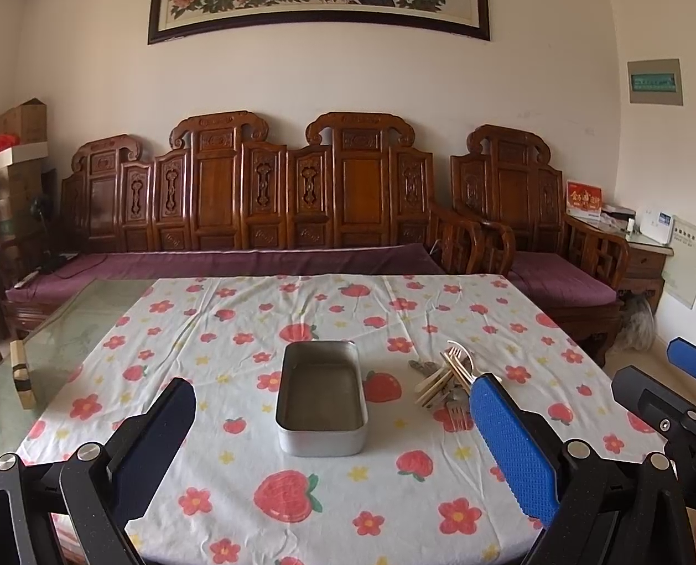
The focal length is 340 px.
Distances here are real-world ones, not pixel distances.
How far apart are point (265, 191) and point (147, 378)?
118.2cm

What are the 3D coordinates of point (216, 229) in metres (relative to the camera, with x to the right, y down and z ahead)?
(-0.639, -0.260, 1.552)

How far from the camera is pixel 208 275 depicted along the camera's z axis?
1252 millimetres

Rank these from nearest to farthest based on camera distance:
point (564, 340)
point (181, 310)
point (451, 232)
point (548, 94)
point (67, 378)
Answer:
point (67, 378) → point (564, 340) → point (181, 310) → point (451, 232) → point (548, 94)

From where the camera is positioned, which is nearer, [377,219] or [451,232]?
[451,232]

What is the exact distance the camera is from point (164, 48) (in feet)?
4.211

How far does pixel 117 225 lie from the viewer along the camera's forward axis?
150.8 centimetres

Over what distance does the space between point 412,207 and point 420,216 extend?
0.200 ft

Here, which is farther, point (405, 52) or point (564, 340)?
point (405, 52)

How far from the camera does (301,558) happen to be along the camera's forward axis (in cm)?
27.3

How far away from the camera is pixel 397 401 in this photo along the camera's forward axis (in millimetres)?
522

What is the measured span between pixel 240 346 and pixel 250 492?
33.6 cm

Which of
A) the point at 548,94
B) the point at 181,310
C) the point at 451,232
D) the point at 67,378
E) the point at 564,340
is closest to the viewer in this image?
the point at 67,378

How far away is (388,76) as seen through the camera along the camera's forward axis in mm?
1447

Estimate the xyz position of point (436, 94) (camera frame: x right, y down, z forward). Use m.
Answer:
(0.456, -0.945, 1.487)

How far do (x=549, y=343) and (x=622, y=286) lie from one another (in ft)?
3.368

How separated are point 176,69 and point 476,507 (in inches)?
78.78

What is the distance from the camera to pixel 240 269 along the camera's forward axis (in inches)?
51.57

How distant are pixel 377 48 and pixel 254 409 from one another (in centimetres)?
165.2

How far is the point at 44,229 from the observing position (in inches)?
48.71

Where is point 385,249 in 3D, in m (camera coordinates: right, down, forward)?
(0.174, -0.150, 1.551)

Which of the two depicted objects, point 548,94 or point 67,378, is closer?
point 67,378

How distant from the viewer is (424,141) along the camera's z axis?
1573 millimetres
